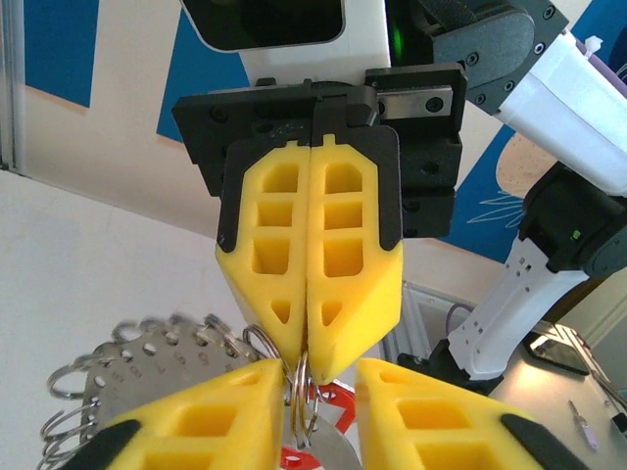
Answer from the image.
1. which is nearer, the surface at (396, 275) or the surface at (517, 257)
The surface at (396, 275) sits closer.
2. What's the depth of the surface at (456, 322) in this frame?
I'd say 0.811 m.
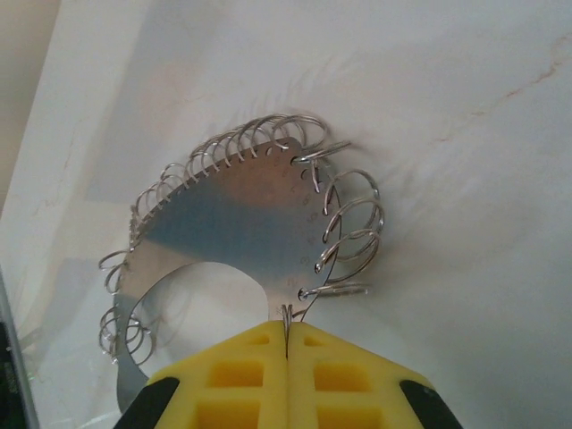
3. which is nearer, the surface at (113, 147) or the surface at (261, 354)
The surface at (261, 354) sits closer.
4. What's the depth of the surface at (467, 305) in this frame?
I'd say 0.101 m.
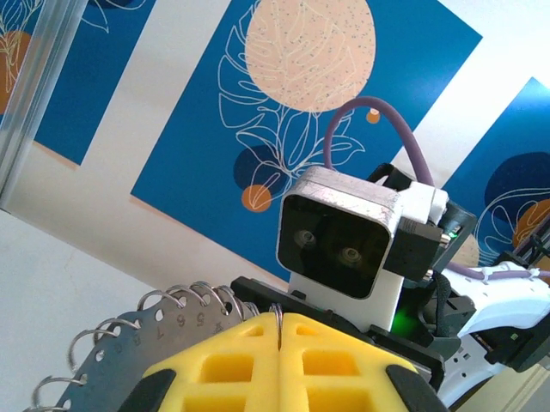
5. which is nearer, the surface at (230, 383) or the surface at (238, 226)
The surface at (230, 383) sits closer.
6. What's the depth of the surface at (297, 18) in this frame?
I'd say 0.600 m.
